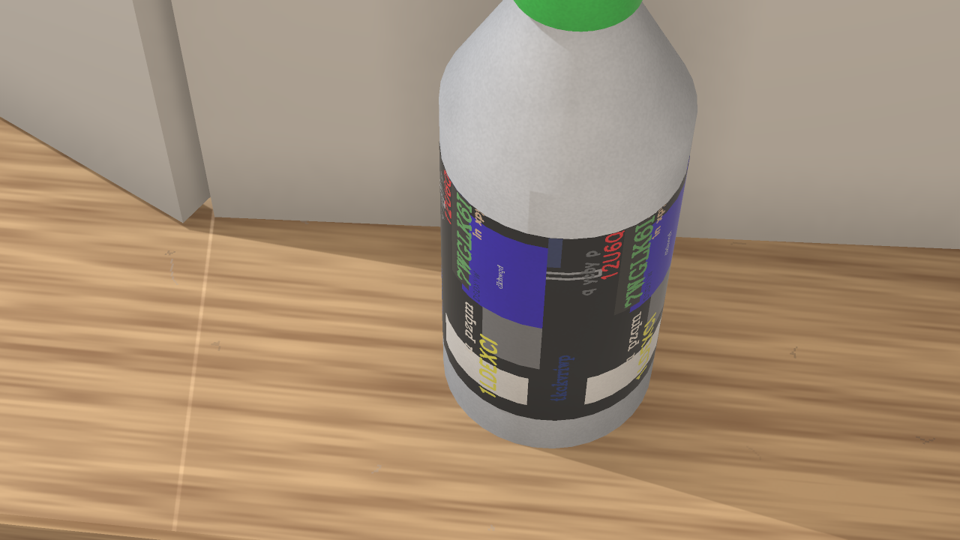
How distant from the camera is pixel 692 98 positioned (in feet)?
1.188

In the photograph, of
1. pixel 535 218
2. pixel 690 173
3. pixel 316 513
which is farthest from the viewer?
pixel 690 173

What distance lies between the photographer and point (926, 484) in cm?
42.9

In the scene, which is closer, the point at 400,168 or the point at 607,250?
the point at 607,250

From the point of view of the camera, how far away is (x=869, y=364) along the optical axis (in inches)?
17.84

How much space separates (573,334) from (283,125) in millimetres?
116

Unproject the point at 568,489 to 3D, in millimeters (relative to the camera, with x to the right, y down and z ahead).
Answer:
(24, 61, 427)

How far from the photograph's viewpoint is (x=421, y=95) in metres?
0.437

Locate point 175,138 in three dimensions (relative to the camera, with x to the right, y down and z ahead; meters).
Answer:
(-0.090, -0.039, 0.454)

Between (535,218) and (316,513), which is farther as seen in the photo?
(316,513)

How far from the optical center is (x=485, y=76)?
34.7 cm

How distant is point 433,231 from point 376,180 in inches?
1.07

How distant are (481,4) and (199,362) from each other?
13.5cm

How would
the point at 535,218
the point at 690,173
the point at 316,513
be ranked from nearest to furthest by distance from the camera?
the point at 535,218 → the point at 316,513 → the point at 690,173

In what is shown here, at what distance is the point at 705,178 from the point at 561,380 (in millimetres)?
90

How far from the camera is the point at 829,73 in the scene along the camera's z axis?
1.385 ft

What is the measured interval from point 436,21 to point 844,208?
142mm

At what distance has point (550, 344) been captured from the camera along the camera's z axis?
1.293 ft

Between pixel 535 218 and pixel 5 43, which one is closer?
pixel 535 218

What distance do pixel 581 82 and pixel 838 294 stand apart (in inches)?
6.52

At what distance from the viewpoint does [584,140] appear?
1.122 ft

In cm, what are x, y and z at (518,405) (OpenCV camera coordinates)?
(1.1, 3.7, 41.9)

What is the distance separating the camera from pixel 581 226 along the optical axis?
0.356 meters
